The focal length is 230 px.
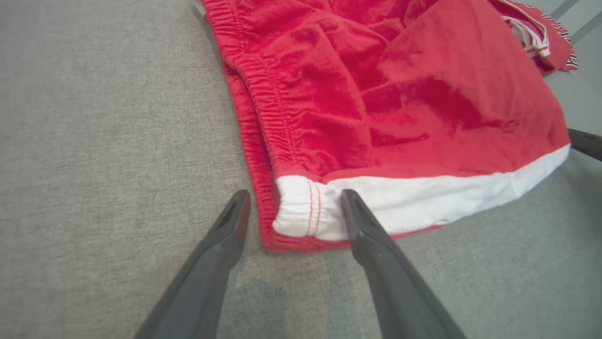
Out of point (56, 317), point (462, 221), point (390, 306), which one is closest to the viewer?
point (390, 306)

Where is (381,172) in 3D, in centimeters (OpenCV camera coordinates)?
(4.4, -0.5, 12.5)

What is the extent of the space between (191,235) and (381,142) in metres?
0.118

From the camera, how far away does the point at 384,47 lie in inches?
5.66

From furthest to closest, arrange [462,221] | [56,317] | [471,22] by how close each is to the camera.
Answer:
1. [462,221]
2. [471,22]
3. [56,317]

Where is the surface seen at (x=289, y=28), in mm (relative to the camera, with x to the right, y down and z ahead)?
(-7, -95, 141)

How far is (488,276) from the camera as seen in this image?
0.148m

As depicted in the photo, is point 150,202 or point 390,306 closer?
point 390,306

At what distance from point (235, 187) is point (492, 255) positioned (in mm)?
176

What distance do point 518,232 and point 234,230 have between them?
0.690 feet

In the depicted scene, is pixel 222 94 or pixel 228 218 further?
pixel 222 94

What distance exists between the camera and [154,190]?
0.107m

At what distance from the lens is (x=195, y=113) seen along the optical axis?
129 mm

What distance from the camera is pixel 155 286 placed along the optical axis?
94 millimetres

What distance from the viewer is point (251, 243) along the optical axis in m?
0.111

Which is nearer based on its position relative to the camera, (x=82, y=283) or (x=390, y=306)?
(x=390, y=306)

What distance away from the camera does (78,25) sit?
0.453ft

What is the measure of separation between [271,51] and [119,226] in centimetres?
12.0

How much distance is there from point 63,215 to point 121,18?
140 millimetres

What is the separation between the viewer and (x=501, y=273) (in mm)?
152

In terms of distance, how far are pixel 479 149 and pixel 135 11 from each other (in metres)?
0.261

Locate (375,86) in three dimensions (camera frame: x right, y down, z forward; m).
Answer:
(0.045, -0.058, 0.140)

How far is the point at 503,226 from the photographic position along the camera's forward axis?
167mm
